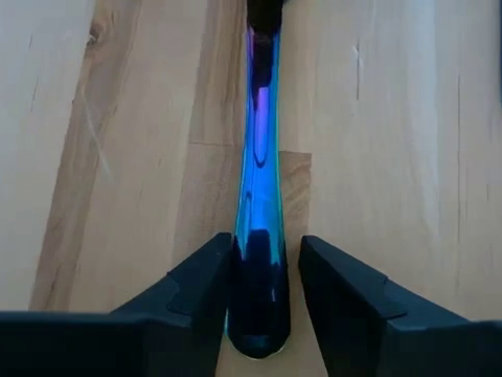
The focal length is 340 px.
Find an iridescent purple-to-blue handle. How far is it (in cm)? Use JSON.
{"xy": [257, 317], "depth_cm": 9.7}
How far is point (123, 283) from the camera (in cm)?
10.7
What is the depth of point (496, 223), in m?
0.111
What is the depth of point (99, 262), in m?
0.109
